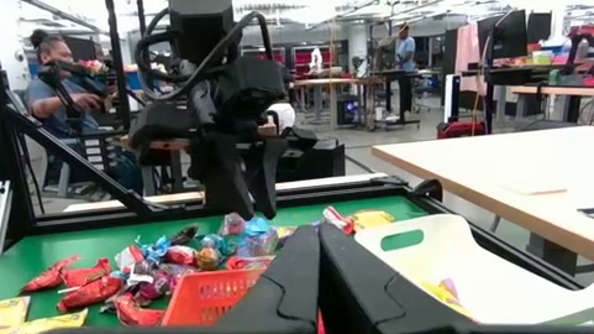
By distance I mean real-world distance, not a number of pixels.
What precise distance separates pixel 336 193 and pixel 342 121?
15.490ft

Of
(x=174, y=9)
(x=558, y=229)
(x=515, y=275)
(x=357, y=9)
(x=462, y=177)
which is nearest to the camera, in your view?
(x=174, y=9)

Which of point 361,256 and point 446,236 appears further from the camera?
point 446,236

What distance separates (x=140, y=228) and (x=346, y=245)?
2.258 ft

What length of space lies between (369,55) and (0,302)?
17.083 ft

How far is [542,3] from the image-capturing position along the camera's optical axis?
475.2 cm

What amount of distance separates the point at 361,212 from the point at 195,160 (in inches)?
15.40

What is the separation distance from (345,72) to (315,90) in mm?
442

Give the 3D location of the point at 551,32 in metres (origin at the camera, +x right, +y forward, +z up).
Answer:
(2.891, 4.776, 1.521)

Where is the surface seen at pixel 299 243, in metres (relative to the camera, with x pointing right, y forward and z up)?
(0.000, 0.091, -0.017)

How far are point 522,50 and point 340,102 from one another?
2.264 meters

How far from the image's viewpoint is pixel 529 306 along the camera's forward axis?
1.222 feet

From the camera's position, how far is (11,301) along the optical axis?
0.459m

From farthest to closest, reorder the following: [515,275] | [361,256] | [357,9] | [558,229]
1. [357,9]
2. [558,229]
3. [515,275]
4. [361,256]

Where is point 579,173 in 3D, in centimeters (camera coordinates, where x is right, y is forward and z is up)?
(54.2, 79.8, -1.4)

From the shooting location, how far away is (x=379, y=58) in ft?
17.166

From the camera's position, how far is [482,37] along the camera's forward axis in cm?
369.8

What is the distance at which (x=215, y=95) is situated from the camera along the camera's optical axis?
0.385 m

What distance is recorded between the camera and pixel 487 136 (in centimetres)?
122.1

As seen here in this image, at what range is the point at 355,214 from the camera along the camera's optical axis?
681 mm

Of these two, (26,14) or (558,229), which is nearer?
(558,229)

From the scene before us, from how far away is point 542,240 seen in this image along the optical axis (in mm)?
623

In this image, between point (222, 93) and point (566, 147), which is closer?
point (222, 93)
